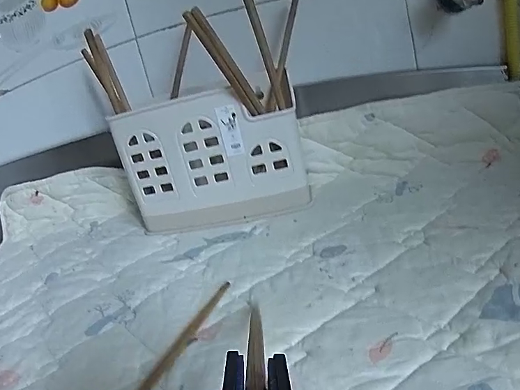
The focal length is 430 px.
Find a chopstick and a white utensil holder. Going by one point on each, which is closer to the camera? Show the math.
Chopstick: at (179, 84), depth ≈ 50.0 cm
White utensil holder: at (202, 162), depth ≈ 42.9 cm
Compare the depths: 42.9 < 50.0
Answer: white utensil holder
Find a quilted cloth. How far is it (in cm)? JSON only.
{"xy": [454, 291], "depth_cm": 27.6}
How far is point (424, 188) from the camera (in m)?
0.420
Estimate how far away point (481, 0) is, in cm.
32.7
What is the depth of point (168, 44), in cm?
48.2
